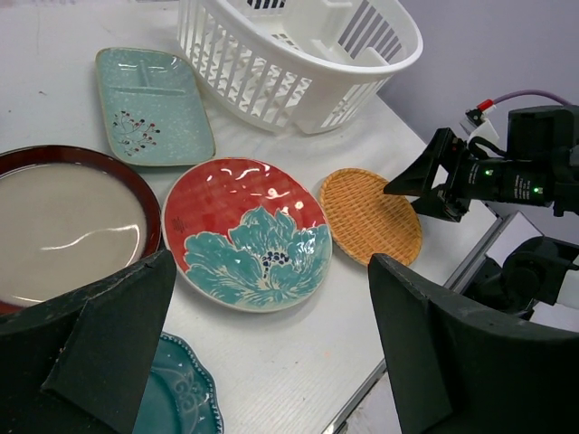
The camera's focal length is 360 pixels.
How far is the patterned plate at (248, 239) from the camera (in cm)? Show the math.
Real size ≈ 21.3 cm
Edges: (168, 195), (325, 274)
Size in pixels = √((325 - 168)² + (274 - 195)²) = 176 px
Depth = focal length × real size / size in pixels = 360 × 21.3 / 176 = 43.6 cm
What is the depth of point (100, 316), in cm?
9.2
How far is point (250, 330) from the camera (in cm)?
39.6
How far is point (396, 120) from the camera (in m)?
0.745
